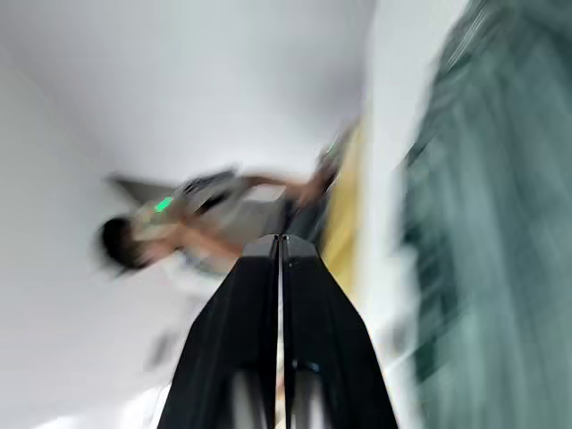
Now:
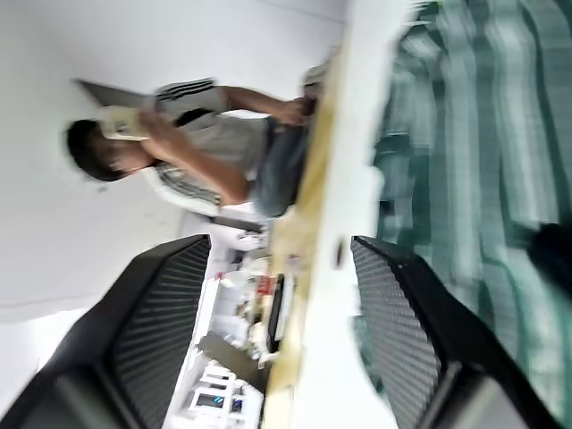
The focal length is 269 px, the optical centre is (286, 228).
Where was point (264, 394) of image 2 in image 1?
out of view
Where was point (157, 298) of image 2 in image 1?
on the gripper
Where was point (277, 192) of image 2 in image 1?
hidden
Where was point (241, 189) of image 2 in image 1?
hidden
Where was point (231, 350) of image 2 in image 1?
out of view
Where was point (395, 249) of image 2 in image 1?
on the gripper
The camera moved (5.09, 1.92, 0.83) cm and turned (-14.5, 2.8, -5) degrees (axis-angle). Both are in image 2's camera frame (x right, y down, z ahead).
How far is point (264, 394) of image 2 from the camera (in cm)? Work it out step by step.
Same point in image 1: out of view, so can't triangulate
Depth by eye ≈ 74.8 cm
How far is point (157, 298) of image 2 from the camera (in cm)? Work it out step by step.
Same point in image 1: it moves with the camera, so can't triangulate
Depth by eye ≈ 6.9 cm
